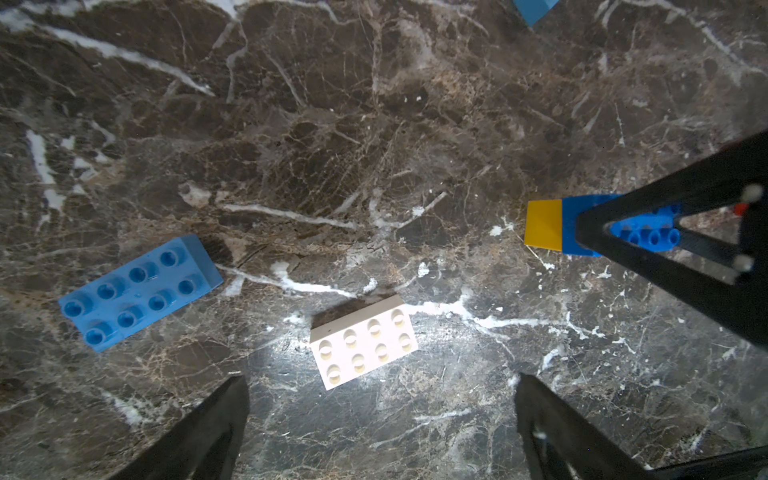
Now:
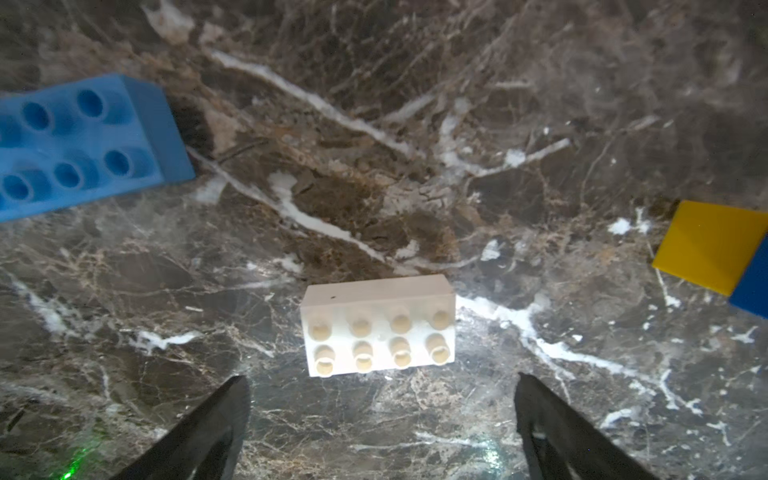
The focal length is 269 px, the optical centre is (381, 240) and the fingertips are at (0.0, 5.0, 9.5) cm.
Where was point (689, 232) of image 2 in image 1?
[543, 219]
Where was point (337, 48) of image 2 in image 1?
[297, 183]
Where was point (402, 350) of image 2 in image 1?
[383, 351]
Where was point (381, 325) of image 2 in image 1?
[366, 340]
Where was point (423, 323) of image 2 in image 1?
[392, 330]
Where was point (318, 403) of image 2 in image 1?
[337, 417]
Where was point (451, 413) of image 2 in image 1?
[434, 393]
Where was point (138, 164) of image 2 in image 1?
[197, 283]
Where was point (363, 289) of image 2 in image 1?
[347, 319]
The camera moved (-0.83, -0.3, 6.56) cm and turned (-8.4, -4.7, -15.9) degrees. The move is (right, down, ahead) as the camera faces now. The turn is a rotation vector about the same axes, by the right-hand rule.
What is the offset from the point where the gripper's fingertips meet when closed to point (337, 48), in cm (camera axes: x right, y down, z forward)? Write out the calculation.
Match in image 1: (297, 183)
Lens distortion: small
Corrected for the turn = (297, 183) rotated by (8.4, 4.7, 15.9) degrees = (342, 123)
Shift in y = 123 − 48 = 75 px
Pixels from centre = 123 − 240 = -117 px
Depth = (focal length × move down − pixels from centre × move ahead) ÷ shift = (269 × (-0.3) − (-117) × 6.56) ÷ 75 = (-80.7 − (-767.52)) ÷ 75 = 686.82 ÷ 75 = 9.2 cm
Right of the camera ≈ -1.5 cm
Down from the camera ≈ -6.2 cm
From the fingertips = (right, down, depth) − fingertips = (-1.5, -6.2, 9.2) − (0.0, 5.0, 9.5) = (-1.5, -11.2, -0.3) cm
If I closed now, would that point be between the fingertips? no
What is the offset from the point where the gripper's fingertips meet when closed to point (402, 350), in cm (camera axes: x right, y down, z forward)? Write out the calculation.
Match in image 1: (383, 351)
Lens distortion: small
Corrected for the turn = (383, 351) rotated by (8.4, 4.7, 15.9) degrees = (380, 307)
Shift in y = 307 − 350 = -43 px
Pixels from centre = 307 − 240 = 67 px
Depth = (focal length × move down − pixels from centre × move ahead) ÷ shift = (269 × (-0.3) − 67 × 6.56) ÷ (-43) = (-80.7 − 439.52) ÷ (-43) = -520.22 ÷ (-43) = 12.1 cm
Right of the camera ≈ 1.0 cm
Down from the camera ≈ 4.6 cm
From the fingertips = (right, down, depth) − fingertips = (1.0, 4.6, 12.1) − (0.0, 5.0, 9.5) = (1.0, -0.4, 2.6) cm
If I closed now, would that point be between the fingertips? no
